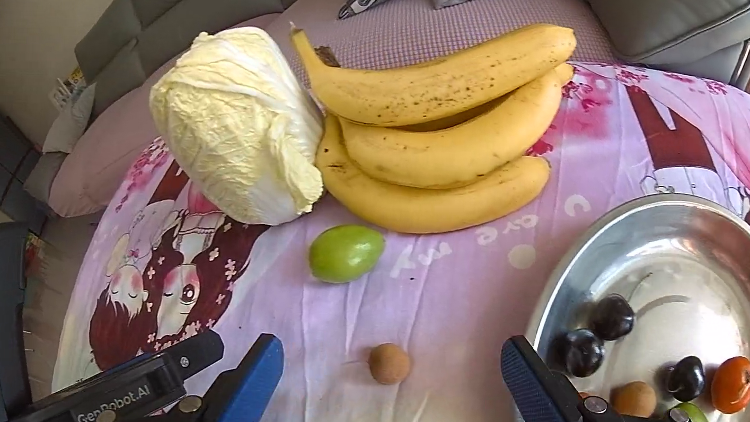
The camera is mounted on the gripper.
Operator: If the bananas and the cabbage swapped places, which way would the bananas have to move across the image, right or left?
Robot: Left
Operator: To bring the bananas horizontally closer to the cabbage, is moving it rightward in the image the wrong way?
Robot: Yes
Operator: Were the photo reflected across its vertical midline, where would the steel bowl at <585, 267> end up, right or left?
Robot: Left
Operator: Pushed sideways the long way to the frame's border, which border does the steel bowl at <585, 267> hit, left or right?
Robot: Left
